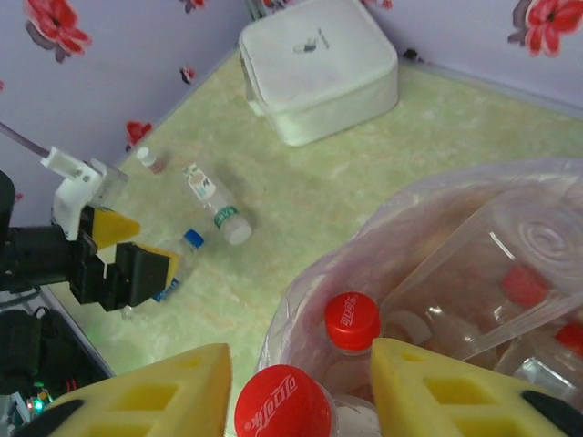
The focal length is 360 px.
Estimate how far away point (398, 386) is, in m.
0.07
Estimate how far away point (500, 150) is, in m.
0.52
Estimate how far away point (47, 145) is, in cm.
66.3
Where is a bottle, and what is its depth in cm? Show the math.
Position in the image: (213, 195)
Edges: (207, 210), (230, 194)
Apparent size = √((230 - 207)² + (210 - 194)²) = 28 px
Actual size ≈ 4.2 cm
Distance = focal length · actual size / apparent size = 360 · 4.2 / 28 = 54.0 cm
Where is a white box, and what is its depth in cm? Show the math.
Position in the image: (321, 61)
Edges: (247, 96), (387, 40)
Apparent size = √((387 - 247)² + (96 - 40)²) = 151 px
Actual size ≈ 24.5 cm
Distance = focal length · actual size / apparent size = 360 · 24.5 / 151 = 58.4 cm
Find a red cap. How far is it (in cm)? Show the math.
Position in the image: (282, 402)
Edges: (238, 401), (328, 401)
Apparent size = 328 - 238 = 90 px
Actual size ≈ 3.1 cm
Distance = focal length · actual size / apparent size = 360 · 3.1 / 90 = 12.4 cm
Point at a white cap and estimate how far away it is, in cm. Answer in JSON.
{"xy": [144, 155], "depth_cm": 63.0}
